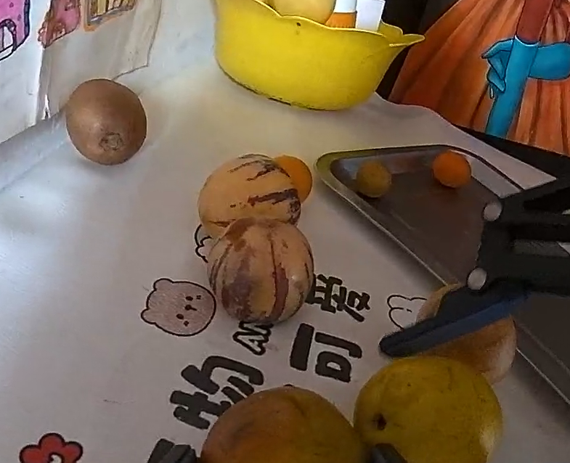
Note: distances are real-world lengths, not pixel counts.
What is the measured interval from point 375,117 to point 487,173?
14.3 cm

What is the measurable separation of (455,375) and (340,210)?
0.669 feet

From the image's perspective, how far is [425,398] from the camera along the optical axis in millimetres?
163

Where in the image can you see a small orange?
(297, 173)

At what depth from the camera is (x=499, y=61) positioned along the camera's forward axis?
94.5 centimetres

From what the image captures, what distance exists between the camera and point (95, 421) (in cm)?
17.6

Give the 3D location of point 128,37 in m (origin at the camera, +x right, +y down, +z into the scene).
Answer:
(-0.117, -0.153, 0.384)

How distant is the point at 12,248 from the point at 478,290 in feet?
0.693

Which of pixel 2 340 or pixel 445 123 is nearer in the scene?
pixel 2 340

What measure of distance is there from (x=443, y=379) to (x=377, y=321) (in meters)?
0.105

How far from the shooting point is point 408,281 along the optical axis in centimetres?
31.6

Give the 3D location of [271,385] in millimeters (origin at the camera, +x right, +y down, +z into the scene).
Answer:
(-5, 64, 217)

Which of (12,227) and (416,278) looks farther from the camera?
(416,278)

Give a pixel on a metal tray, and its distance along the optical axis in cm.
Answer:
(430,216), 39.3 cm

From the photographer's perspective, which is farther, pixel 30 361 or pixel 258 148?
pixel 258 148

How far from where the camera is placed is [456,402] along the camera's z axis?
0.536 ft

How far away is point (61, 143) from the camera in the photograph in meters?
0.330

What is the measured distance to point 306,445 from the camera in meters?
0.133

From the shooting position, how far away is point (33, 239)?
0.252 m

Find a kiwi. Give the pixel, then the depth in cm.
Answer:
(107, 120), 30.8 cm

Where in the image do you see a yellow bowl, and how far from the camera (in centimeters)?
(306, 56), 46.1 centimeters
